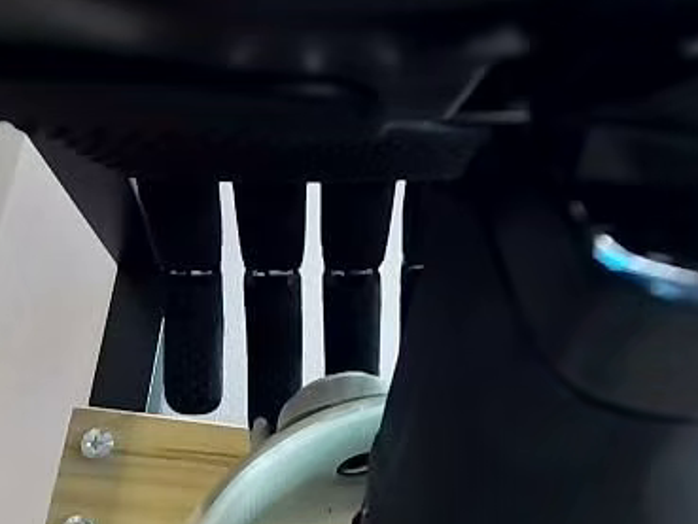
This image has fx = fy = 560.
- Hey, which is nearer the camera, the surface at (103,34) or the surface at (309,498)?
- Closer: the surface at (103,34)
- Camera distance of the surface at (366,390)?
- About 11.6 centimeters.
- If I drew a straight line from the surface at (103,34) to the surface at (441,210), how long would it be?
- Somewhere around 3.5 centimeters.
